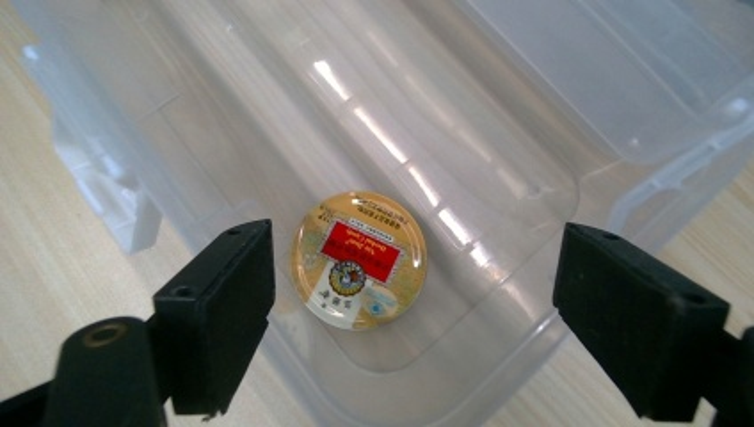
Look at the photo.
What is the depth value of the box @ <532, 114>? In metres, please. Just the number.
0.245

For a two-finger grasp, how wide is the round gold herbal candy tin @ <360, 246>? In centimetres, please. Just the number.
7.0

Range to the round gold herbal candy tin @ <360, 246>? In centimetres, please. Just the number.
20.2

